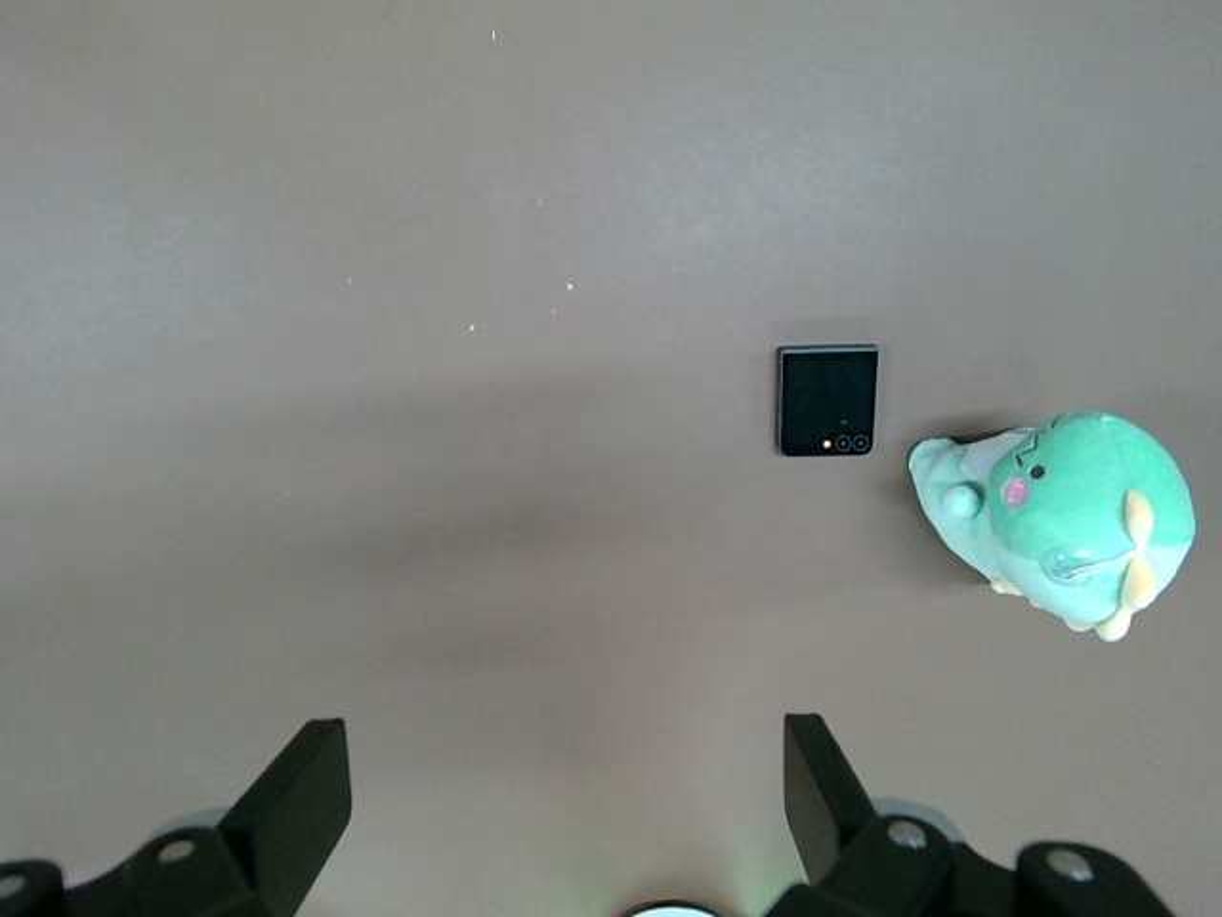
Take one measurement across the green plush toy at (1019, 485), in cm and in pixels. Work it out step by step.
Real size ~ 18.8 cm
Edge pixels: (926, 440), (1179, 563)
Apparent size = sqrt((1179 - 926)**2 + (563 - 440)**2) = 281 px
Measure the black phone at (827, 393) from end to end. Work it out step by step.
Real size ~ 8.3 cm
Edge pixels: (827, 346), (827, 455)
Apparent size = 455 - 346 = 109 px
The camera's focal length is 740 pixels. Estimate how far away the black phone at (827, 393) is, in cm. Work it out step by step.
Distance from the camera = focal length * real size / apparent size = 740 * 8.3 / 109 = 56.3 cm
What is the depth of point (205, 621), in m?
0.631
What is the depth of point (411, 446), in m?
0.587
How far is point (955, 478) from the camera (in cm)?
50.8
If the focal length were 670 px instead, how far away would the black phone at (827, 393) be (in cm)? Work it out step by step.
Distance from the camera = focal length * real size / apparent size = 670 * 8.3 / 109 = 51.0 cm
